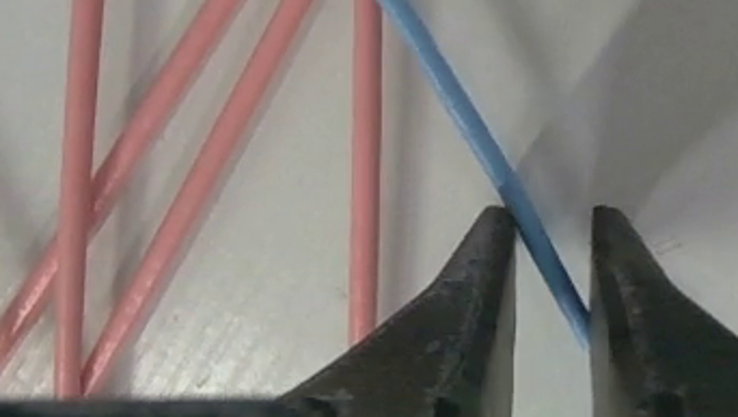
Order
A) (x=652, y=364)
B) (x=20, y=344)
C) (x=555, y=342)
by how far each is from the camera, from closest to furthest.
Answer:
(x=652, y=364) → (x=555, y=342) → (x=20, y=344)

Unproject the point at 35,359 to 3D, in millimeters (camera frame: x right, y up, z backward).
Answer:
(-58, -26, -186)

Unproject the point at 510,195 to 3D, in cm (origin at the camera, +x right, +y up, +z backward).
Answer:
(2.3, 0.2, -14.9)

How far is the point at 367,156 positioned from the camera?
0.153 meters

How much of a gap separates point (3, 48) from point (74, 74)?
0.044ft

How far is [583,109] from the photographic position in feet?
0.466

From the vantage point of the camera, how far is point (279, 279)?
0.546 ft

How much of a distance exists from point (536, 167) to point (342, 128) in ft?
0.105

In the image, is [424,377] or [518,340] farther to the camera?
[518,340]

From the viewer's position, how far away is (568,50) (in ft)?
0.458

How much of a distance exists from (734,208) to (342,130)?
64 mm

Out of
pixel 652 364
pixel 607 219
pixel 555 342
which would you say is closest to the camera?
pixel 652 364

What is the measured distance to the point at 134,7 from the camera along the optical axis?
157 millimetres

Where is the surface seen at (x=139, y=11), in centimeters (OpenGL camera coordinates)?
(-3.6, 3.2, -15.7)

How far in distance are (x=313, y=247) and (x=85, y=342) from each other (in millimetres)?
48

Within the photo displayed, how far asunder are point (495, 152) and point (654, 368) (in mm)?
70

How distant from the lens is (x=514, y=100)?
145mm

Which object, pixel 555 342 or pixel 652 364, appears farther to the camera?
pixel 555 342

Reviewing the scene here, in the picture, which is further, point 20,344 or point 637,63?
point 20,344

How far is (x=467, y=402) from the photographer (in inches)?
3.11

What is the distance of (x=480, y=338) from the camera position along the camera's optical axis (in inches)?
3.71

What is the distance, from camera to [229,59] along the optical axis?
155mm

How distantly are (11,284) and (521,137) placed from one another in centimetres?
9.5
